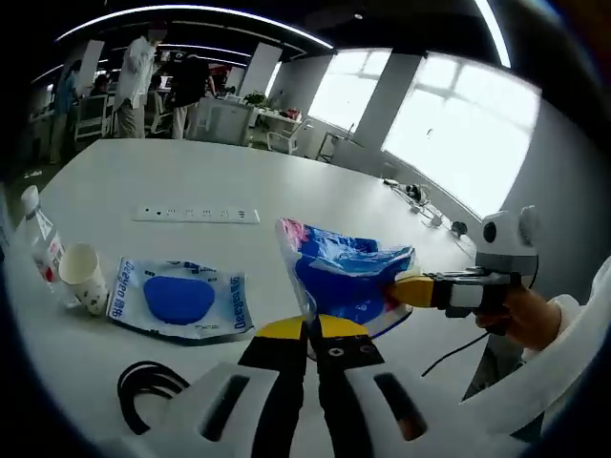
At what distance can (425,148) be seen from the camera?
2019mm

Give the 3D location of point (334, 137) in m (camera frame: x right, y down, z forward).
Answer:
(0.347, -1.334, 2.808)

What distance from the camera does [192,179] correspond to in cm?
49.2

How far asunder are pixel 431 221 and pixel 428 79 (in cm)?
221.4

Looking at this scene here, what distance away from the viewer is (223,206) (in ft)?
1.49

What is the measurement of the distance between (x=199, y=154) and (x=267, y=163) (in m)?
0.29

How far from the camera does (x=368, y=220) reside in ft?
2.27

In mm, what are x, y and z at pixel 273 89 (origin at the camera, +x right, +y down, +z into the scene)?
(-1188, -4299, 5153)

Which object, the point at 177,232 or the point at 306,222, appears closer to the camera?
the point at 177,232

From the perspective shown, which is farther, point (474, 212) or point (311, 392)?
point (474, 212)

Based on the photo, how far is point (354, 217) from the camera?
2.223 feet

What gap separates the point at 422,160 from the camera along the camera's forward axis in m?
2.06

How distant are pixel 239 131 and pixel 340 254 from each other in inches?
58.36

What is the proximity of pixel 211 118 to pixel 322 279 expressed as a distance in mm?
1541

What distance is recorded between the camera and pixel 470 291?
0.13 metres

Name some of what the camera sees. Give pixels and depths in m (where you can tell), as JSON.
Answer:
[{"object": "white table", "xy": [314, 196], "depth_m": 0.692}, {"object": "paper cup", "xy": [85, 278]}, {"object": "blue tissue pack", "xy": [346, 275], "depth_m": 0.136}, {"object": "white power strip", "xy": [196, 215], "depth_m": 0.388}, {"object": "flat blue-and-white packet", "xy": [178, 300], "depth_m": 0.219}, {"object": "water bottle", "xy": [42, 250]}]

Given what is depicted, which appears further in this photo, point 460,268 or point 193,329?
point 460,268

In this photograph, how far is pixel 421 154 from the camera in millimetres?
2065
